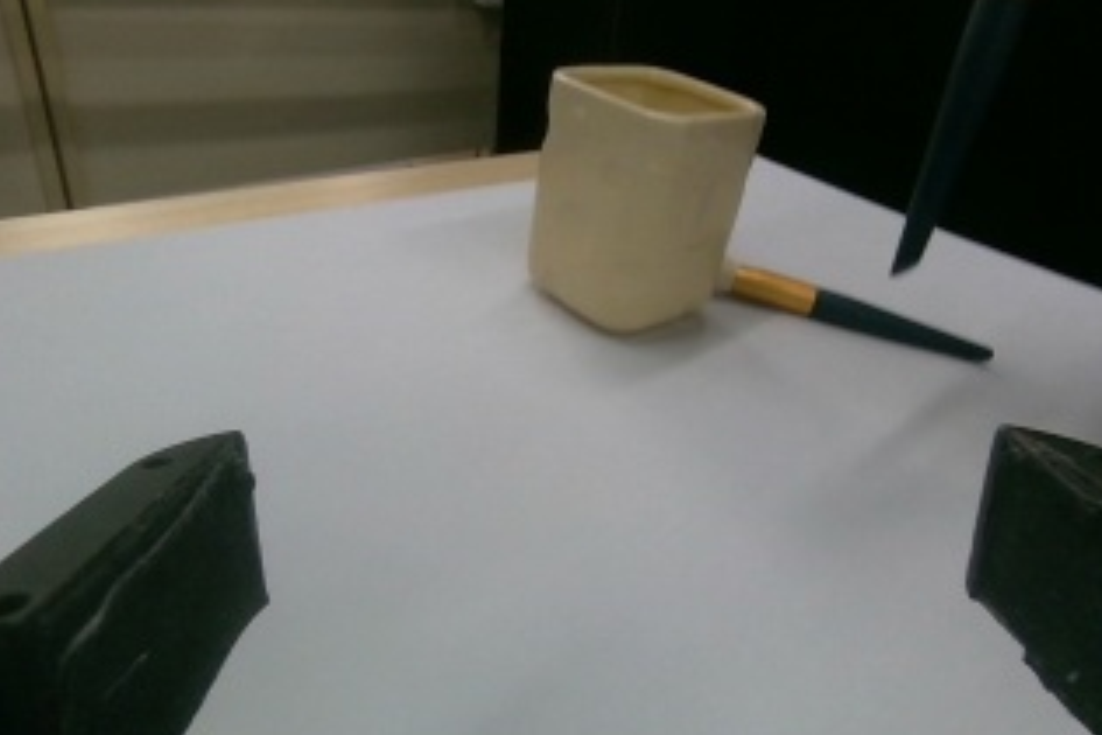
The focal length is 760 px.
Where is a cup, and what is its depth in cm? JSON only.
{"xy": [655, 134], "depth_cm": 31.8}
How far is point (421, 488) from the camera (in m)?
0.268
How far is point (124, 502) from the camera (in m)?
0.073
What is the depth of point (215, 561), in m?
0.081
